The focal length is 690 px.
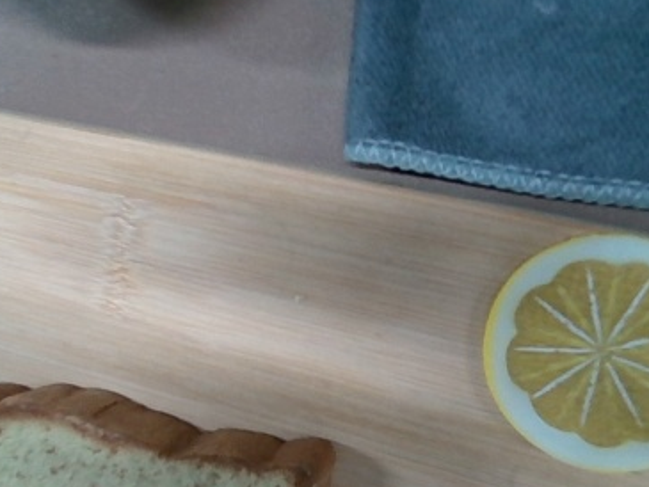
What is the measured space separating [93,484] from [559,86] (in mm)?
168

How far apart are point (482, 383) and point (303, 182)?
7.1 cm

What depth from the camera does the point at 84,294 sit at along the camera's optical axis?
0.21 meters

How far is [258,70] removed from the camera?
0.20m

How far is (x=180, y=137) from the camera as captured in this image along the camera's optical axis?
20.5cm

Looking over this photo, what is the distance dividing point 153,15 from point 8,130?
5.7 centimetres

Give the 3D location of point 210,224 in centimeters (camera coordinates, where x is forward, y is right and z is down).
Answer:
(19.4, -3.2, -0.5)

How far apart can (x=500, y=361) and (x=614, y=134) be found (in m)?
0.06

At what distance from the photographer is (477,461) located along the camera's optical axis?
0.18 metres

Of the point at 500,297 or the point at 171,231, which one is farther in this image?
the point at 171,231

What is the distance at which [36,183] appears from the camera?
20.8 cm

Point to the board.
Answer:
(304,303)

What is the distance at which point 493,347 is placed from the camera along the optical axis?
174 mm

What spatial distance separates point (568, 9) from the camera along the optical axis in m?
0.17

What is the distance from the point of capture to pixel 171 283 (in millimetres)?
200

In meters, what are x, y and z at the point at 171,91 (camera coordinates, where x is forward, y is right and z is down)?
(0.204, -0.045, -0.045)
